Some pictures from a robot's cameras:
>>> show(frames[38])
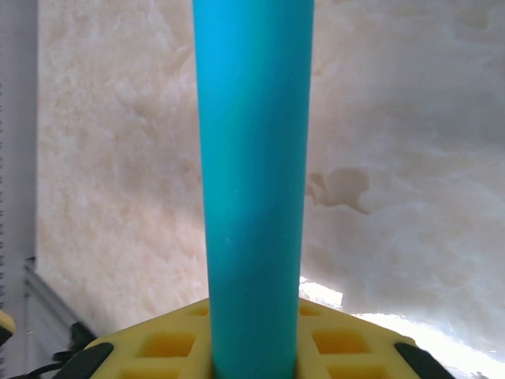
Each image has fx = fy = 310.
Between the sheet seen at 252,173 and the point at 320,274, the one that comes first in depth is the sheet seen at 252,173.
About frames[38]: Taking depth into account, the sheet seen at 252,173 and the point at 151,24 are 32.4 centimeters apart.
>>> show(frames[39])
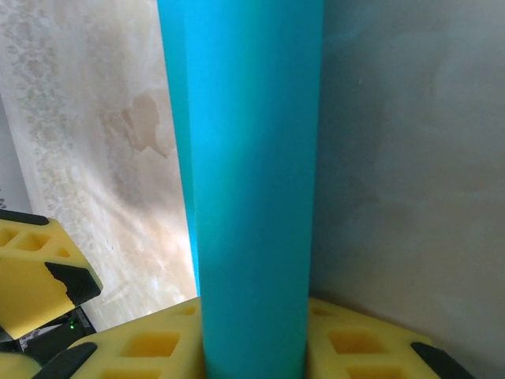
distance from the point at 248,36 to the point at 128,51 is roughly 11.9 centimeters
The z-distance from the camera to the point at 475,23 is 4.9 centimeters.
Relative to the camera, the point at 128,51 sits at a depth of 13.8 centimeters.
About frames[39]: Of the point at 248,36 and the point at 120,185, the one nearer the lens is the point at 248,36.
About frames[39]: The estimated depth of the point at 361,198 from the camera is 7.2 centimeters.
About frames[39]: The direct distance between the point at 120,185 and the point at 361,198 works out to 15.8 centimeters.
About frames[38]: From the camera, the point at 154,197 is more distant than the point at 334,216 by 11.9 centimeters.
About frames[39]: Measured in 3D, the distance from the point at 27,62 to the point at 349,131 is 34.9 centimeters.
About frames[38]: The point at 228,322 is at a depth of 5.2 centimeters.
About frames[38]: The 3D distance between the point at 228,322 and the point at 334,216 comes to 16.4 centimeters.
